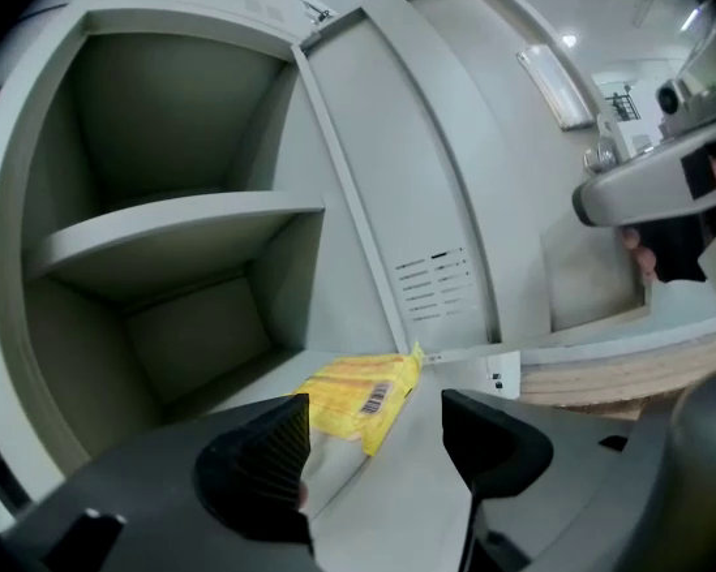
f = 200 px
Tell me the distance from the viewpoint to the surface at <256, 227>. 22.0 cm from the camera.
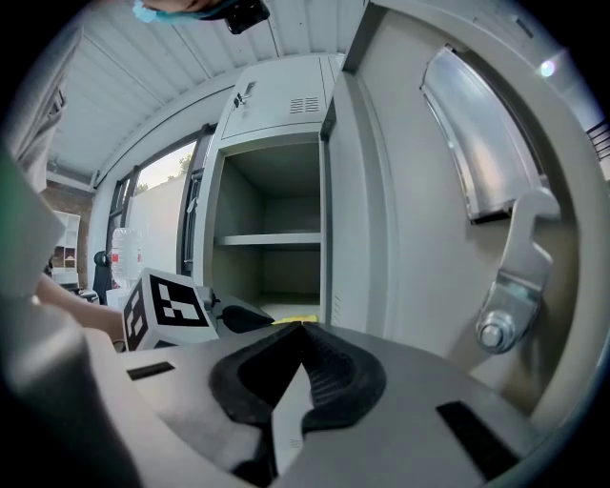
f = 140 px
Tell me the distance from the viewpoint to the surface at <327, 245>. 23.2 cm from the camera.
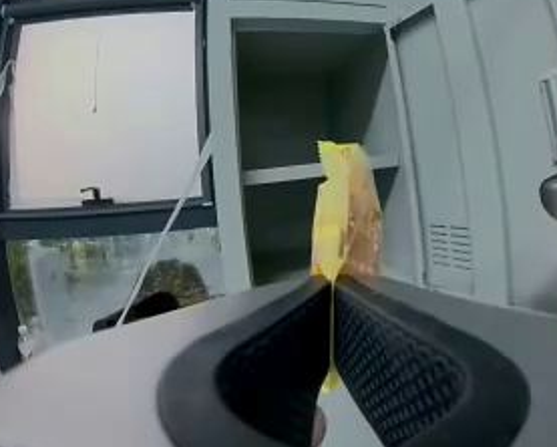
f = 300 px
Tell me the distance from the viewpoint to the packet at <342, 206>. 12.5 cm from the camera.
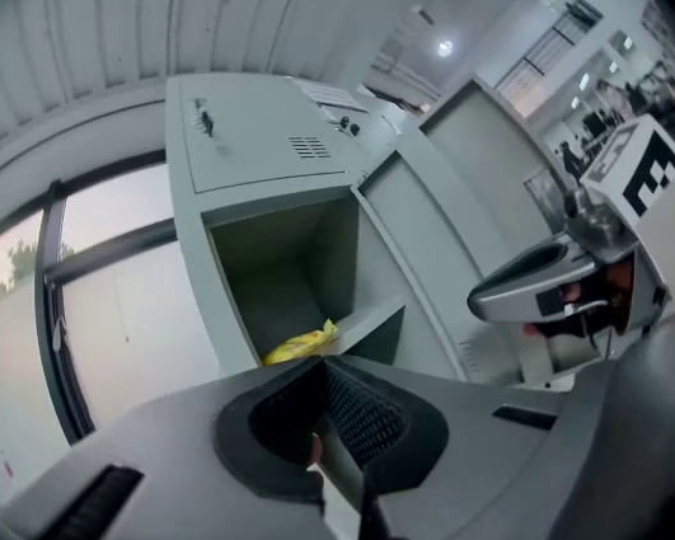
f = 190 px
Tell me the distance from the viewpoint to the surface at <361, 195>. 30.8 cm from the camera.
